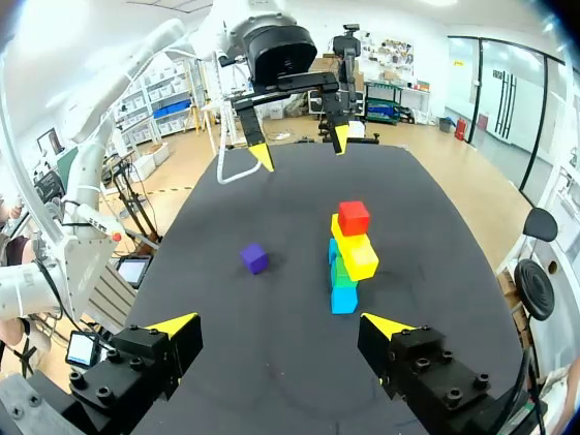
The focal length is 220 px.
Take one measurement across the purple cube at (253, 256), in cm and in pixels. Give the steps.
Real size ~ 4.8 cm
Edges: (246, 247), (264, 270)
Size in the image = sqrt((264 - 246)**2 + (270 - 247)**2) = 29 px
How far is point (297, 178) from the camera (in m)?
0.535
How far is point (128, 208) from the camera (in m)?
1.272
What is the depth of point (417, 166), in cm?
56.0
